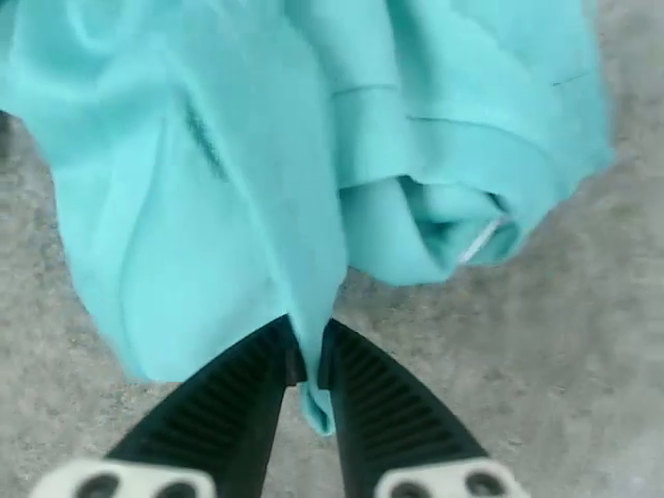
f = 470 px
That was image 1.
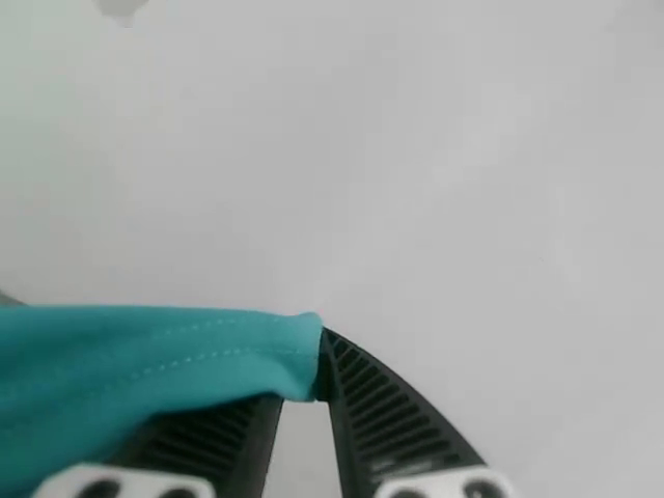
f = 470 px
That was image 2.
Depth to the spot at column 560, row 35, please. In camera coordinates, the spot at column 560, row 35 has a depth of 49.7 cm.
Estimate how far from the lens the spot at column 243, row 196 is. The depth of the spot at column 243, row 196 is 56.4 cm.
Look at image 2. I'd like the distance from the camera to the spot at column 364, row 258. The spot at column 364, row 258 has a depth from the camera of 56.9 cm.
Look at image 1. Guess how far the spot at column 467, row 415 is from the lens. The depth at the spot at column 467, row 415 is 18.8 cm.
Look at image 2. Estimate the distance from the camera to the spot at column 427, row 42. The spot at column 427, row 42 sits 51.7 cm from the camera.
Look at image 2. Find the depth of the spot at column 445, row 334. The camera is separated from the spot at column 445, row 334 by 57.7 cm.
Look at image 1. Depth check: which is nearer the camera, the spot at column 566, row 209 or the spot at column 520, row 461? Out of the spot at column 566, row 209 and the spot at column 520, row 461, closest to the camera is the spot at column 566, row 209.
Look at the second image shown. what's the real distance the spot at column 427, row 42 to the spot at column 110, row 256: As the crow flies, the spot at column 427, row 42 to the spot at column 110, row 256 is 45.5 cm.
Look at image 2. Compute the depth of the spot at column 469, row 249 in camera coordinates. The range from the camera to the spot at column 469, row 249 is 55.5 cm.
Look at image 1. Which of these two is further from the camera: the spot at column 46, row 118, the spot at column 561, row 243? Looking at the spot at column 46, row 118 and the spot at column 561, row 243, the one further back is the spot at column 561, row 243.
